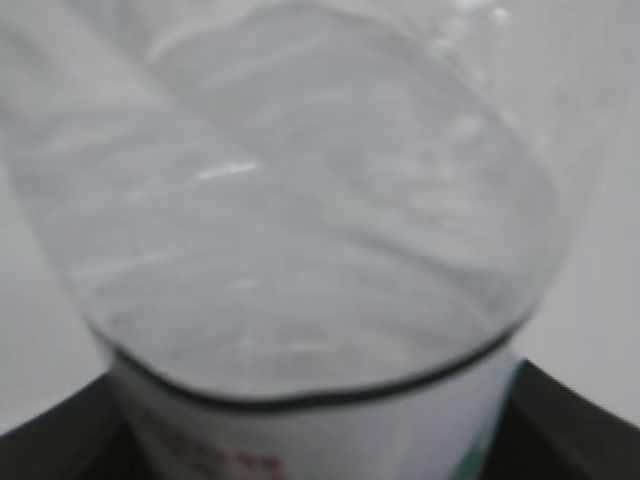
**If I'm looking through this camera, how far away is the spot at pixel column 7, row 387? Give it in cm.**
It's roughly 28.3 cm from the lens.

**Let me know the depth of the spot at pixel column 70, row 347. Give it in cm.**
32.0 cm or so.

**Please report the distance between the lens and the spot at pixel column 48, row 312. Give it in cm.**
Around 32.6 cm.

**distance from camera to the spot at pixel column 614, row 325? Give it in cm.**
It's about 34.8 cm away.

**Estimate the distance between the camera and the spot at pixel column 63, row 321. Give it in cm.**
Roughly 32.8 cm from the viewpoint.

